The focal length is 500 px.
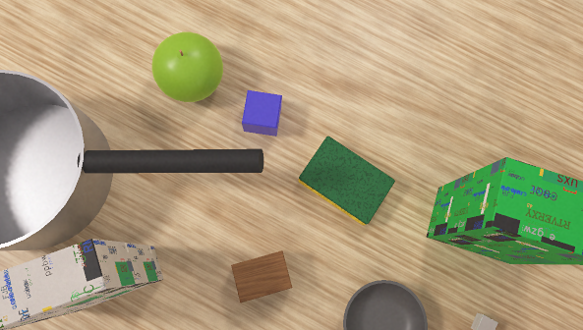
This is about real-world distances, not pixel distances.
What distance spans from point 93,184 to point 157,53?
149 millimetres

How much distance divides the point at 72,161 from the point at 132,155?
0.448 ft

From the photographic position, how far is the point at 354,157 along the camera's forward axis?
1.806 ft

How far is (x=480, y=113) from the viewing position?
592 mm

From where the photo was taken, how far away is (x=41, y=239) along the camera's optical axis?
1.606 feet

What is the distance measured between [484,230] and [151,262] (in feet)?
1.052

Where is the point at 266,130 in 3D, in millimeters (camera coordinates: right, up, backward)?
(-27, 39, -556)

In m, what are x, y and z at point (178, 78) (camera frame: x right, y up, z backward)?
(-0.117, 0.090, -0.521)

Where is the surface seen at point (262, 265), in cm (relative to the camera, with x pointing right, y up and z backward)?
(-3.0, -10.2, -51.6)

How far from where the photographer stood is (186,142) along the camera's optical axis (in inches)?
22.63

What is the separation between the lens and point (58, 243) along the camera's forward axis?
0.544m

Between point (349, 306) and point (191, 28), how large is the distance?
36.6 cm

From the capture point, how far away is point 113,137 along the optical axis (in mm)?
574

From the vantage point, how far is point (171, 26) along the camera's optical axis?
0.601 metres

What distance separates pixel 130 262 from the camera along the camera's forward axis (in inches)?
17.43

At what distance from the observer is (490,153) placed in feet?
1.912
